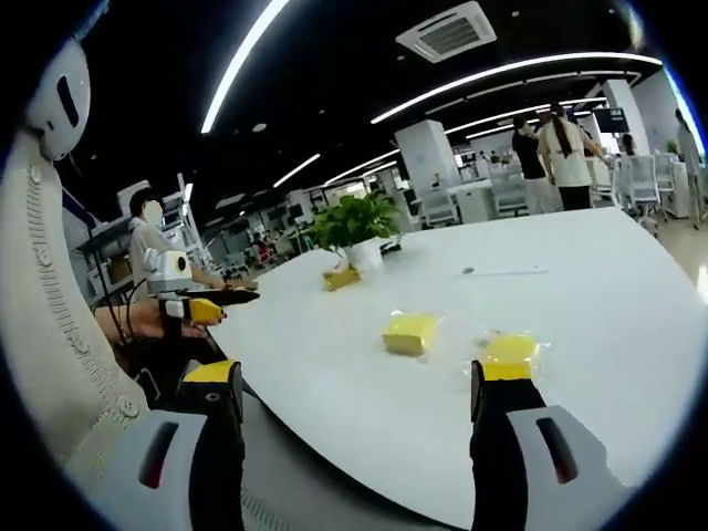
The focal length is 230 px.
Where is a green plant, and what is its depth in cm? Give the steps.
Location: (357, 220)
Opposite edges: (313, 230), (395, 209)
Apparent size = √((395 − 313)² + (230 − 209)²) = 85 px
Actual size ≈ 35.6 cm
Depth = focal length × actual size ÷ apparent size = 230 × 35.6 ÷ 85 = 96.3 cm
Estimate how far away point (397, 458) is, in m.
0.211
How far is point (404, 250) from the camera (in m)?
1.103
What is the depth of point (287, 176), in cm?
546.3
